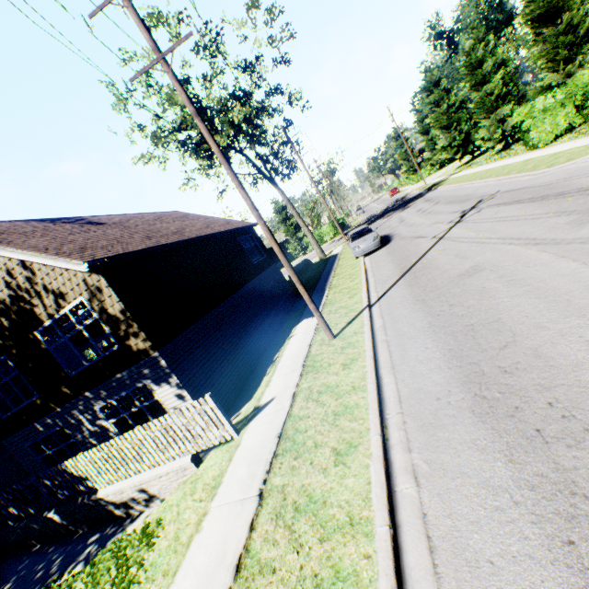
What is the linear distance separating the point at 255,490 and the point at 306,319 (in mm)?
8240

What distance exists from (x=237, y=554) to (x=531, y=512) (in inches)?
140

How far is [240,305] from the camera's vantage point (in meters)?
16.0

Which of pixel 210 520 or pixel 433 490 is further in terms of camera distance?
pixel 210 520

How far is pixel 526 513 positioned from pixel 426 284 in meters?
7.01

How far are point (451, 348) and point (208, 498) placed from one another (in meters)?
5.32

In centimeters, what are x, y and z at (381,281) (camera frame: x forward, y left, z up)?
(1213, -358, 55)

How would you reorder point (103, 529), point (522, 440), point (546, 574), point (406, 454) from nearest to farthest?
point (546, 574)
point (522, 440)
point (406, 454)
point (103, 529)

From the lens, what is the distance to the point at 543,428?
11.0 feet

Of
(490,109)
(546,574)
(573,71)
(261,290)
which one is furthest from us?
(490,109)

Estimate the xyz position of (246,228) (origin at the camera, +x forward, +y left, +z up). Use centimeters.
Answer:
(2111, 346, 472)

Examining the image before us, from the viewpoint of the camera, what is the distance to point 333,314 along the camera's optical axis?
11281 millimetres

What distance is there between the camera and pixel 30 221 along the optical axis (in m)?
13.4

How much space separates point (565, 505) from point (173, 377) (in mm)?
9927

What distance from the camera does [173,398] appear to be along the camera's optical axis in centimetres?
1031

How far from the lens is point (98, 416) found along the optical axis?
37.3ft

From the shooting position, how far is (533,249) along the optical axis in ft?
23.9

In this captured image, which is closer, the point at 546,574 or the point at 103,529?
the point at 546,574

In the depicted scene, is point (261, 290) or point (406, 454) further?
point (261, 290)

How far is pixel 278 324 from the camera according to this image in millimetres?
18938

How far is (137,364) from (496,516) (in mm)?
10408

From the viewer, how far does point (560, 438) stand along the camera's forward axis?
125 inches

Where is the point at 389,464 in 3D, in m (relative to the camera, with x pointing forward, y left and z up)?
(4.07, -1.32, -2.35)
